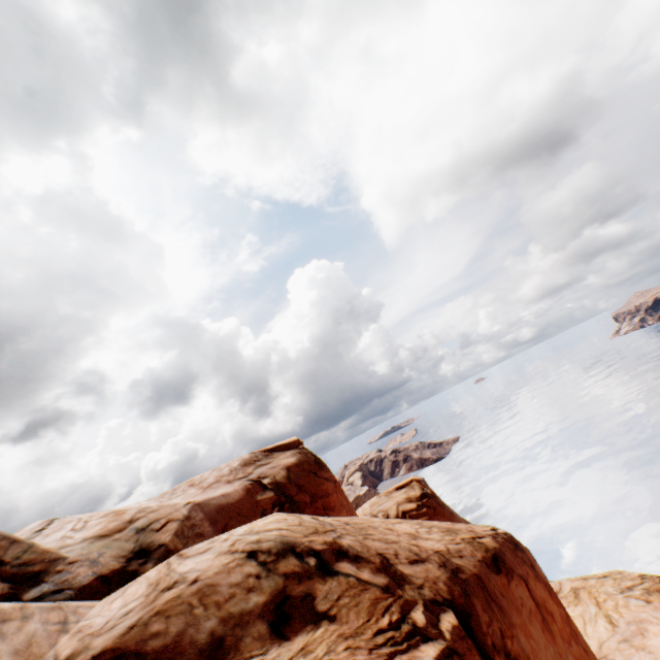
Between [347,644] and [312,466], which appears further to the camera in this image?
[312,466]

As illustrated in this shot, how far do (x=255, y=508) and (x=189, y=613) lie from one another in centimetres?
716

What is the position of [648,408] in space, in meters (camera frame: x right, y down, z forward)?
(70.14, 17.39, 72.75)

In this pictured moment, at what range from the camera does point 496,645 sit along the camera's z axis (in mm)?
6957

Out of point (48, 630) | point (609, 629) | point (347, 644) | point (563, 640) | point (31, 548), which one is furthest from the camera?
point (609, 629)

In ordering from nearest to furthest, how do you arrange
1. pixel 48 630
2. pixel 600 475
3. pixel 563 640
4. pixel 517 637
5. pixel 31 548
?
pixel 48 630, pixel 517 637, pixel 31 548, pixel 563 640, pixel 600 475

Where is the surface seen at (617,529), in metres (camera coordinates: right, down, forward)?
(37.12, 25.79, 42.66)

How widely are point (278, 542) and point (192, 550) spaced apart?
6.45 ft

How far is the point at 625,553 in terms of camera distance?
3838 cm

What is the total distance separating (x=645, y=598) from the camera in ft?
45.4

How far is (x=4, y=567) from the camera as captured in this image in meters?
7.43

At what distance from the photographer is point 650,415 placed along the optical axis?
2736 inches

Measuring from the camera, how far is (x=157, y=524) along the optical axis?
34.9ft

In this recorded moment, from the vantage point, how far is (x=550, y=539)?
47.3m

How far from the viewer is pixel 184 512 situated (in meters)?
11.3

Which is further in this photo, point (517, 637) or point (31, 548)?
point (31, 548)

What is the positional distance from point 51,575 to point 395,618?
796 centimetres

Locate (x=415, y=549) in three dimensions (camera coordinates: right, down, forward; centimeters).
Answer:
(228, 588, 885)

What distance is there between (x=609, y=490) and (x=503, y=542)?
2287 inches

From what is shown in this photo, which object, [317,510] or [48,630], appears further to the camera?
[317,510]

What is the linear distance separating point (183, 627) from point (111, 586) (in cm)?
386

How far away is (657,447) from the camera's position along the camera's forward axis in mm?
56406

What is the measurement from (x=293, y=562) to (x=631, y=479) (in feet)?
222
